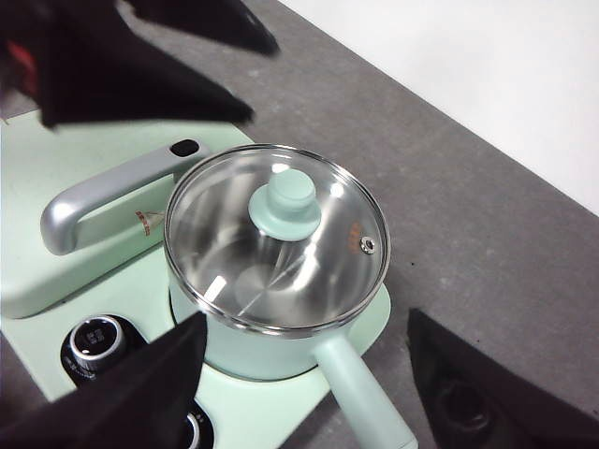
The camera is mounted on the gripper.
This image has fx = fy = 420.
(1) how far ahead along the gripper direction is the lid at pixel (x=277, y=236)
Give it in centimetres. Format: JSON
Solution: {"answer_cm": 14.4}
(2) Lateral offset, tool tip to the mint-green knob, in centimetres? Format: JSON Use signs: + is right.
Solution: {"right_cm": -1.5}
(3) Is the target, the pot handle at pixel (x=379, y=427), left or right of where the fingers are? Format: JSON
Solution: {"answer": "right"}
